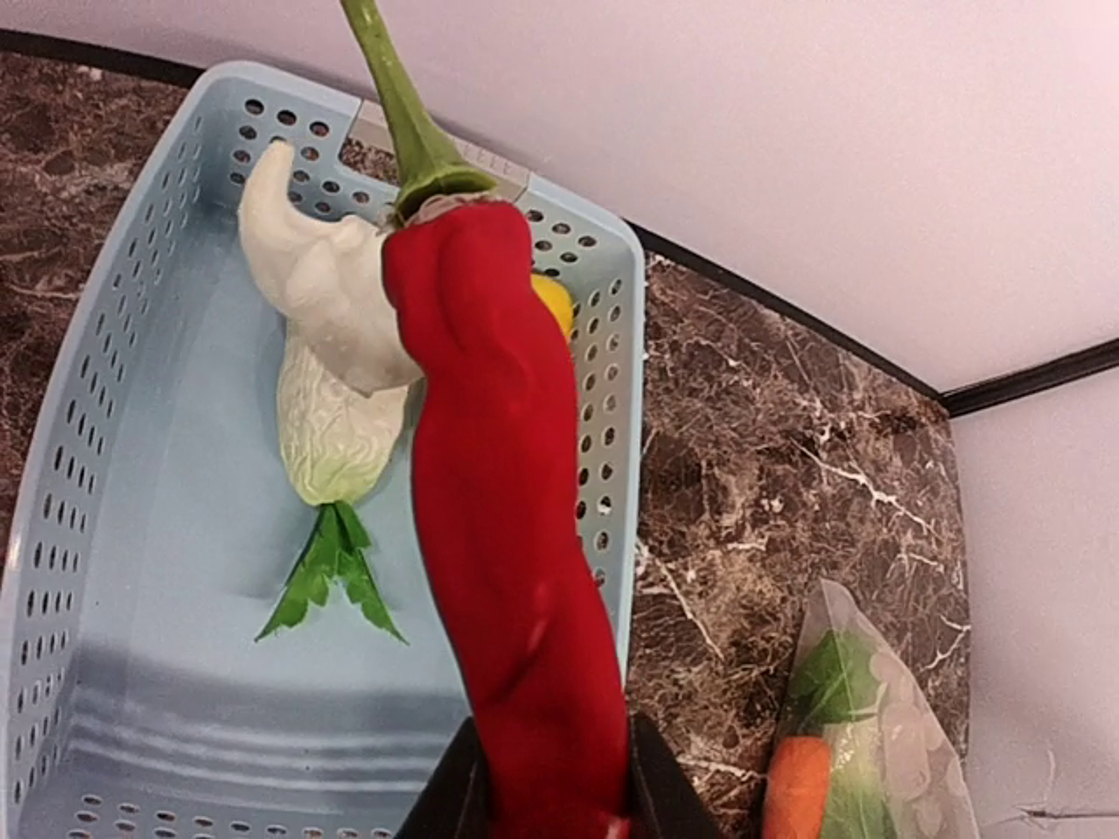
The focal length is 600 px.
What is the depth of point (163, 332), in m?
0.222
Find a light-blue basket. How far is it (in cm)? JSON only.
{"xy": [152, 724], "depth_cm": 18.4}
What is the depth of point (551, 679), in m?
0.073
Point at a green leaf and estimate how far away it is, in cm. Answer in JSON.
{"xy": [833, 689], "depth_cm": 34.4}
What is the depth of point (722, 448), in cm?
40.2
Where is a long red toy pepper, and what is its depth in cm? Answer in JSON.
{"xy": [495, 462], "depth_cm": 7.7}
